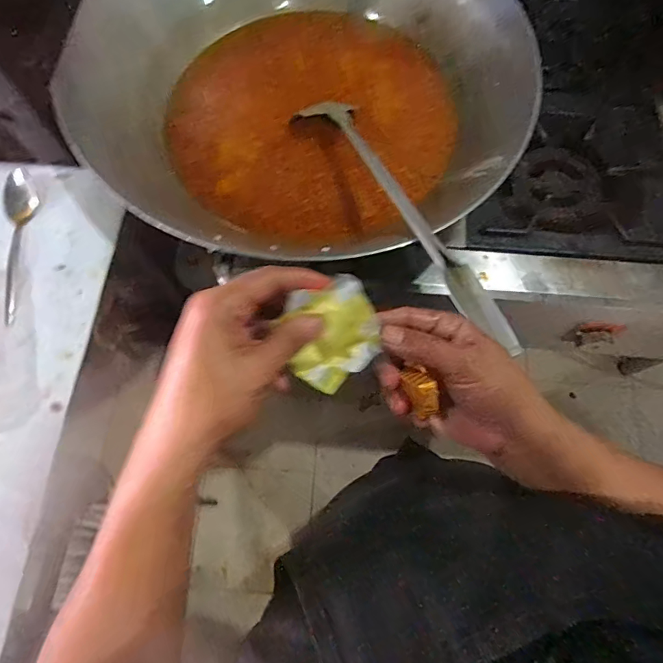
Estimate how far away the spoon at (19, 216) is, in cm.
49.3
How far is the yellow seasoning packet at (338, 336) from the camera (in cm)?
29.8
